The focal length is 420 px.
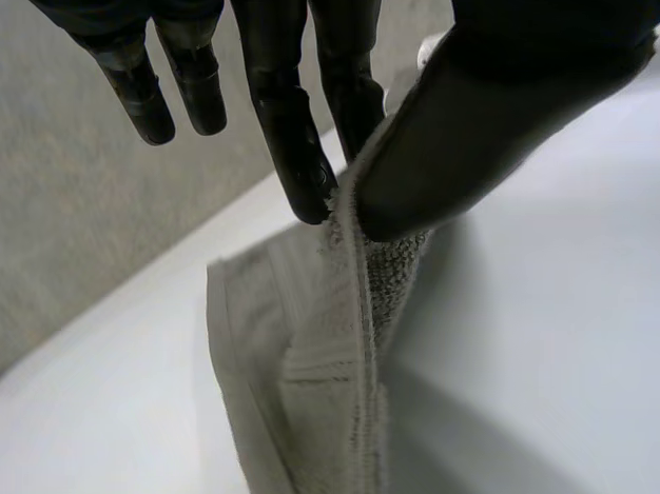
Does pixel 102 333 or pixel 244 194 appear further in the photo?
pixel 244 194

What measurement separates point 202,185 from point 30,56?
0.285 meters

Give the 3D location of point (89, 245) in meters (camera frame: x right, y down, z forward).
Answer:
(-0.376, -0.002, 0.644)

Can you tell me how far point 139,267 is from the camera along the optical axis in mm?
682

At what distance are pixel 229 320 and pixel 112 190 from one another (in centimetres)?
41.4

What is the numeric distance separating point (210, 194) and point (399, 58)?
1.529 ft

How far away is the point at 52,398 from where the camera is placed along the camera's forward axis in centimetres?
45.3

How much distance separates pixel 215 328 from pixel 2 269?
1.476 feet

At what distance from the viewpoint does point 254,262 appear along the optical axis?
1.368 ft

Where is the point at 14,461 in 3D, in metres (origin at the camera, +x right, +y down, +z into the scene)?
(-0.296, 0.202, 0.386)

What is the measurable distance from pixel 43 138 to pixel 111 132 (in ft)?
0.288

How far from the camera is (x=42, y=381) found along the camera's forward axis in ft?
1.664

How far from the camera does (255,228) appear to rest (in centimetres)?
58.2

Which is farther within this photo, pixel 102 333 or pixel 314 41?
pixel 314 41

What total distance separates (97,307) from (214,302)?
1.181ft

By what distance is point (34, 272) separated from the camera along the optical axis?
617mm

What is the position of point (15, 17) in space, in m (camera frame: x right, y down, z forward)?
(-0.416, -0.304, 0.548)

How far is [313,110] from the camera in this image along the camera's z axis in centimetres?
77.1

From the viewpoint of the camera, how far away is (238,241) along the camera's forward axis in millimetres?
568

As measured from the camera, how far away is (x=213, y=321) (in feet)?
1.201
